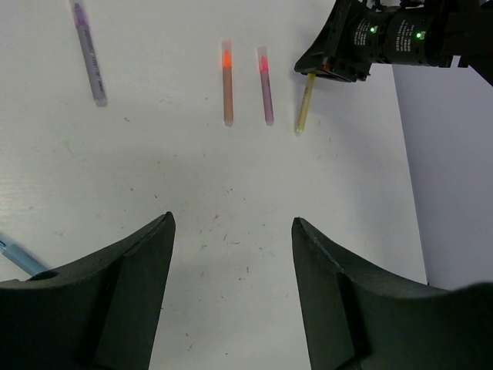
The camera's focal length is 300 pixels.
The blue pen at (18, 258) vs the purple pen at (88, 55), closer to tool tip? blue pen
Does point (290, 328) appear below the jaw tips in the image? yes
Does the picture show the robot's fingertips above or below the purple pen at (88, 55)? below
